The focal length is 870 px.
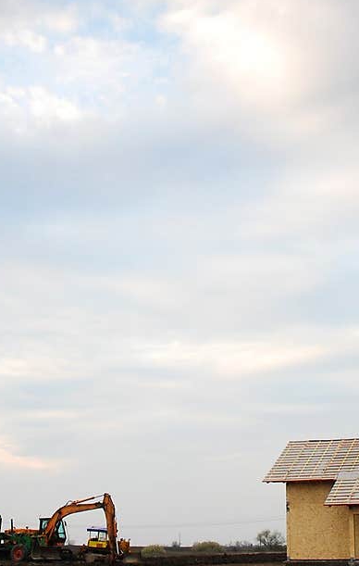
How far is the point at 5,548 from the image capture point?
1772 inches

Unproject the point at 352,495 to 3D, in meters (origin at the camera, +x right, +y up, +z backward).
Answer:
(7.69, -9.46, -38.57)

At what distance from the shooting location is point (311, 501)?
41.2 meters

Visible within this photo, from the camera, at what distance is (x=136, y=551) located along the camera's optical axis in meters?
74.0

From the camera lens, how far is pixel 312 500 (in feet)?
135

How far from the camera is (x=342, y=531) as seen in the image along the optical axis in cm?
4000

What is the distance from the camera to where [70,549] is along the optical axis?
46985 millimetres

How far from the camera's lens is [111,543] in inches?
1722

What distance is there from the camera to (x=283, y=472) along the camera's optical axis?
138ft

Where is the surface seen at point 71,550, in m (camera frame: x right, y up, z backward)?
(-5.84, -14.70, -48.19)

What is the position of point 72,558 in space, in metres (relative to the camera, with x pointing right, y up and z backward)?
(-5.51, -14.37, -45.89)

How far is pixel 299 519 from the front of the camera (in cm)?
4114

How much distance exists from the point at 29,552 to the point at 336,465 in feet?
51.9
